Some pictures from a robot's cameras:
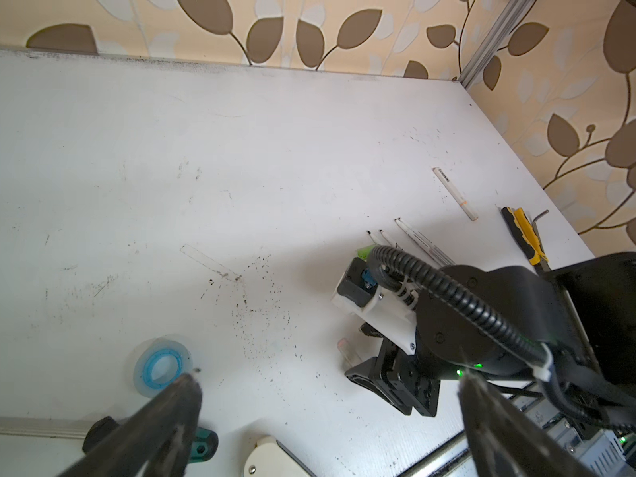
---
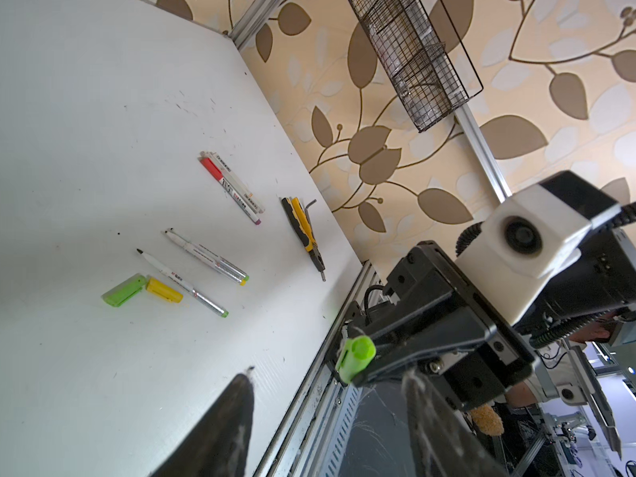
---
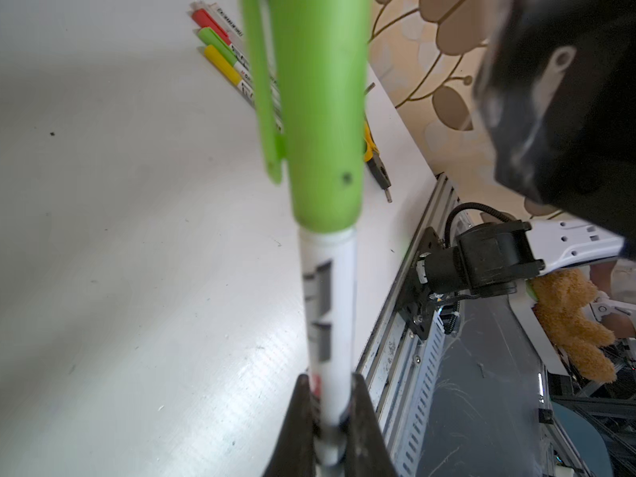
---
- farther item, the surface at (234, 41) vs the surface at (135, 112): The surface at (234, 41)
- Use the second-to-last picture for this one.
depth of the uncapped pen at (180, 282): 35.2 centimetres
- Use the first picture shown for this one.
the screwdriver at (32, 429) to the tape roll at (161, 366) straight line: 10.3 centimetres
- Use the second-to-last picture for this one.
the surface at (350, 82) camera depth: 71.9 centimetres
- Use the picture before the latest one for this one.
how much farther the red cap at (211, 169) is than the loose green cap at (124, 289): 17.5 centimetres
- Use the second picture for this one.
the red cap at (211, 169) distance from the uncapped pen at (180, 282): 20.5 centimetres
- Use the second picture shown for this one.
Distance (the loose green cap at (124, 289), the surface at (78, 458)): 13.6 centimetres
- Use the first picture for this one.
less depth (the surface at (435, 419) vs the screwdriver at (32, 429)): The screwdriver at (32, 429)
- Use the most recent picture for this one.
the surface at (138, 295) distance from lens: 19.4 centimetres
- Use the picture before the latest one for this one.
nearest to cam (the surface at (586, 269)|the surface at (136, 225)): The surface at (586, 269)
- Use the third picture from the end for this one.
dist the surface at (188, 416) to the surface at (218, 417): 24.1 centimetres
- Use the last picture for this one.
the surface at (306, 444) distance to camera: 6.4 centimetres
